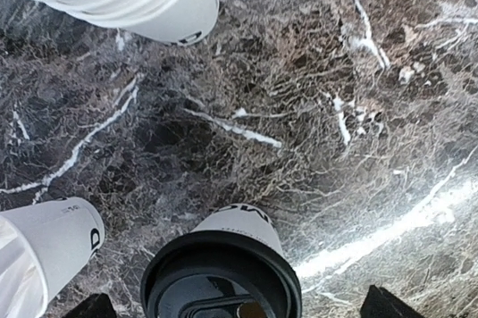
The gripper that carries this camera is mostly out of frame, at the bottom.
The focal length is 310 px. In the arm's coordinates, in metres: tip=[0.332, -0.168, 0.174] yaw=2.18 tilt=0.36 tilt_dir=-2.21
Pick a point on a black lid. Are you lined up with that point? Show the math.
Black lid: pixel (220, 294)
Where the gripper would land: (250, 256)
Gap right in the image ~ -0.013 m
Gap up in the image ~ -0.017 m
Image right, in the arm's axes = (cos(yaw), sin(yaw)) = (cos(2.18), sin(2.18)) = (-0.572, 0.820)
Image up, in the arm's axes = (-sin(yaw), cos(yaw)) = (-0.820, -0.572)
Move = gap right * image right + gap up * image up = -0.013 * (-0.572, 0.820) + (-0.017) * (-0.820, -0.572) = (0.021, -0.001) m
New position = tip + move = (0.332, -0.168) + (0.021, -0.001) = (0.353, -0.169) m
Length of the move = sqrt(0.021**2 + (-0.001)**2) = 0.021 m
Lined up (within 0.02 m)? 0.021 >= 0.02, so no
